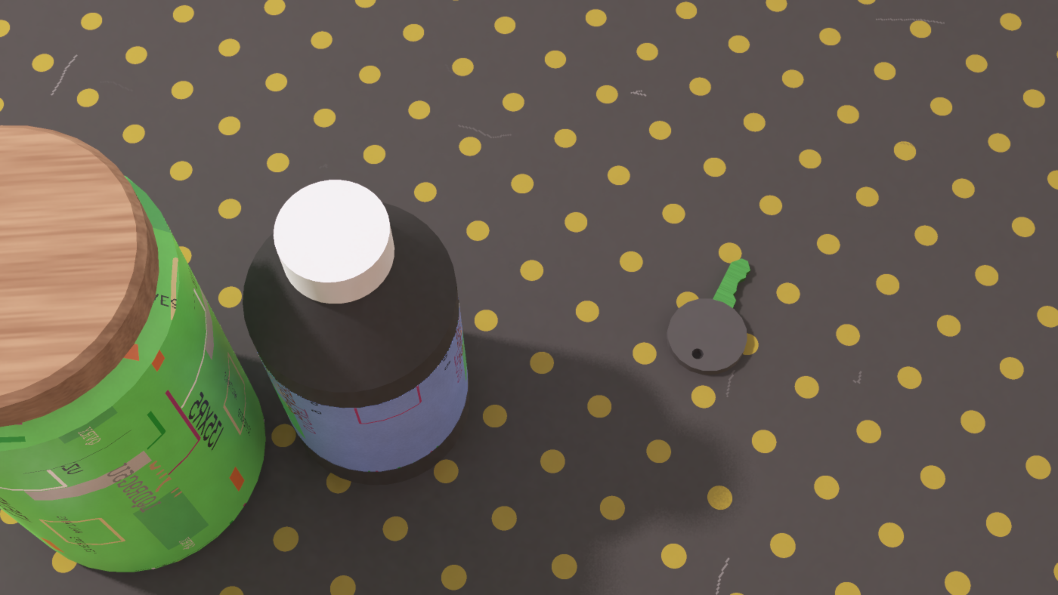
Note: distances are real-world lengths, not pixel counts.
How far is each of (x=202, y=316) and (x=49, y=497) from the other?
6.2cm

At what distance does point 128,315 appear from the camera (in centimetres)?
31.5

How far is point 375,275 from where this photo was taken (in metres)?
0.349

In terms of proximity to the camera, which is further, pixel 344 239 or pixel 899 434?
pixel 899 434

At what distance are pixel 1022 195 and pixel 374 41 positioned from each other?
0.824 feet

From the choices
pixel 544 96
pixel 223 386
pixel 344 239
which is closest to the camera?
pixel 344 239

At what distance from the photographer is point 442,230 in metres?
0.487

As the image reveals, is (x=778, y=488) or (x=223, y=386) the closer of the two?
(x=223, y=386)

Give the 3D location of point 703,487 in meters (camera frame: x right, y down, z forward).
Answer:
(0.058, 0.063, 0.446)

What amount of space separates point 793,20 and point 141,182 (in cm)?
25.7

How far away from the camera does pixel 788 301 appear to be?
0.475 m

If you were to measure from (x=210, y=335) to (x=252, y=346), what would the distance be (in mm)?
97

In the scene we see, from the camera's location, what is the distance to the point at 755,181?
49.6 cm

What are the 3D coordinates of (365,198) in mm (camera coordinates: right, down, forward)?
(-43, -26, 351)

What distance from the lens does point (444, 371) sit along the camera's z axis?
1.294 ft

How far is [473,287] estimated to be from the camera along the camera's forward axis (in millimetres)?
478

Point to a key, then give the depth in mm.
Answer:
(710, 328), 467 mm

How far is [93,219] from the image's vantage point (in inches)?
12.73
